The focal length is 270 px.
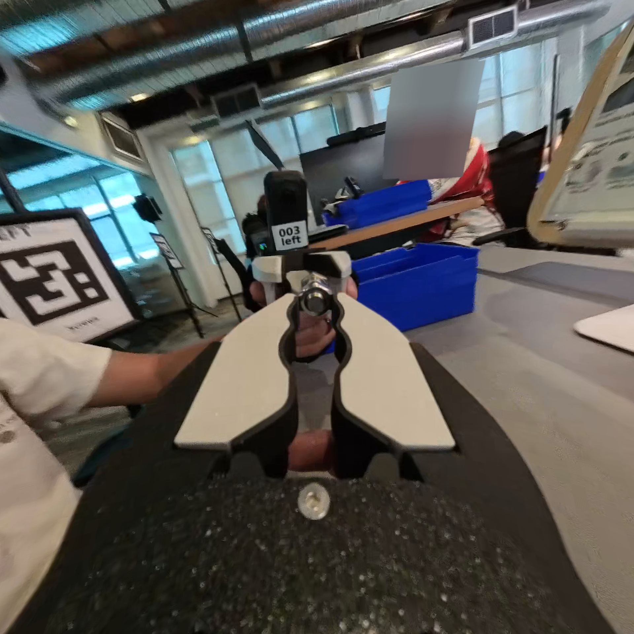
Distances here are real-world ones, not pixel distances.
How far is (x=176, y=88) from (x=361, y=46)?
2723 millimetres

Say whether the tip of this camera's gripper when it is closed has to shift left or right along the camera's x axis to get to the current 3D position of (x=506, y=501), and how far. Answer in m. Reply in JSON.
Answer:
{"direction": "right", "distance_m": 0.038}

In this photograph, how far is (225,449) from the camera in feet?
0.203

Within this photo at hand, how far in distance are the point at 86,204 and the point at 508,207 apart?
5384mm

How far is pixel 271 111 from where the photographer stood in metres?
3.993

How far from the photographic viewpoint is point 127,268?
4.342 m

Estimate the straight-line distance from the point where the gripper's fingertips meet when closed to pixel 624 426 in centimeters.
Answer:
25.8

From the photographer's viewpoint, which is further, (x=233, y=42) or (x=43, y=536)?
(x=233, y=42)

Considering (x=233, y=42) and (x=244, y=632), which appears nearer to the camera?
(x=244, y=632)

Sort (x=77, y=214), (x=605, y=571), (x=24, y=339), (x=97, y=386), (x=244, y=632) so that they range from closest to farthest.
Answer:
(x=244, y=632) → (x=605, y=571) → (x=24, y=339) → (x=97, y=386) → (x=77, y=214)

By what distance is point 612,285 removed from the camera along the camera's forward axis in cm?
39.9

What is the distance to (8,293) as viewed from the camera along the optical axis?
0.522 meters

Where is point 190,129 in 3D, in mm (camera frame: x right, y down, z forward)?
(-1987, -2928, 4163)

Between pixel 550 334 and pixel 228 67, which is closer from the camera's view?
pixel 550 334

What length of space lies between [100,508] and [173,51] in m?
3.772

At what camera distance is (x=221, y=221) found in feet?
16.125

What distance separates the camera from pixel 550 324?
0.350 metres

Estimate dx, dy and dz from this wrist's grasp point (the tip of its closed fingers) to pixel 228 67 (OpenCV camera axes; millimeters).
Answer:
(-930, -2623, 2660)

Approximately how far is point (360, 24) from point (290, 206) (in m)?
3.818

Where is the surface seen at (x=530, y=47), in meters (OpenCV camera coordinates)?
(3.501, -4.416, 4.362)

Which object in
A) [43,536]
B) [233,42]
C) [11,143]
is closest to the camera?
[43,536]

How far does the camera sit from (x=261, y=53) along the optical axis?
9.007 feet

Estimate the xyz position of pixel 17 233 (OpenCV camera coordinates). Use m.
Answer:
(-0.607, -0.168, 0.539)

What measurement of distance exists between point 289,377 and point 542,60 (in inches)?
280.95

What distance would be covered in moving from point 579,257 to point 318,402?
0.609m

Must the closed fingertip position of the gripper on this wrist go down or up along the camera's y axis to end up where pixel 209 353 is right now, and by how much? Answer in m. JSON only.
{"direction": "down", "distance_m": 0.022}

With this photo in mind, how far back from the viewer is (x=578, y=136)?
29.6 centimetres
